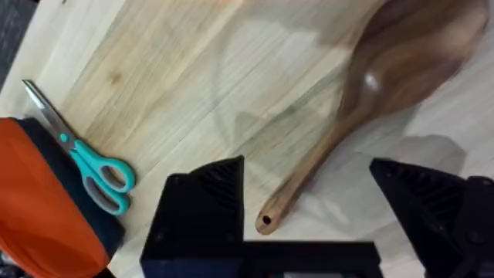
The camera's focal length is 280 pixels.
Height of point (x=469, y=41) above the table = 0.017 meters
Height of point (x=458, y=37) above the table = 0.019 meters
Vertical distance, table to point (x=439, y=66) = 0.019 meters
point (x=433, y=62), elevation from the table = 0.020 meters
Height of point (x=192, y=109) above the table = 0.000 meters
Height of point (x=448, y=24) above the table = 0.018 meters
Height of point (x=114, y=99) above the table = 0.000 meters
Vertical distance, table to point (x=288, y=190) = 0.017 meters
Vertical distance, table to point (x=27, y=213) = 0.069 meters
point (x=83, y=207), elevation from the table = 0.024 meters
